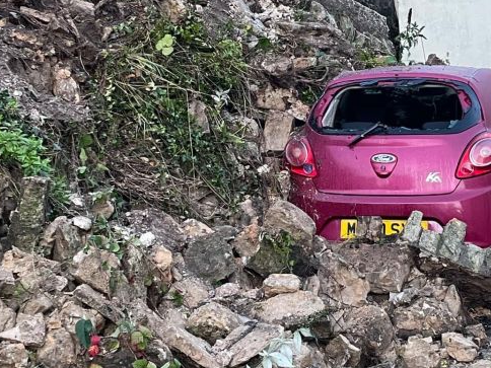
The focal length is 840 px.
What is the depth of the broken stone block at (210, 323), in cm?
441.8
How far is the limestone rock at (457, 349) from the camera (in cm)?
498.8
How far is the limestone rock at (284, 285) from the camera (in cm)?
505.1
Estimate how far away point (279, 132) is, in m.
7.586
